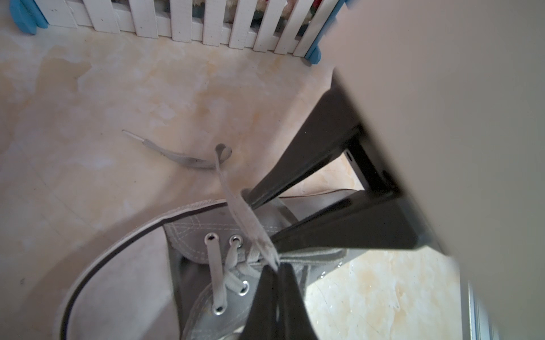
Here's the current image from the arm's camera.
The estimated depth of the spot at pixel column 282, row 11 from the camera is 21.5cm.
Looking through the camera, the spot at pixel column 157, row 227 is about 13.2cm away.
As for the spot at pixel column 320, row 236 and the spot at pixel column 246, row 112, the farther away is the spot at pixel column 246, row 112.
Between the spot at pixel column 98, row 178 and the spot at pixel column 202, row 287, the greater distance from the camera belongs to the spot at pixel column 98, row 178.
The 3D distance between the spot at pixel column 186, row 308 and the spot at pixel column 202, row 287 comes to 1.4cm.
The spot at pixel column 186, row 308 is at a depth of 11.6cm.
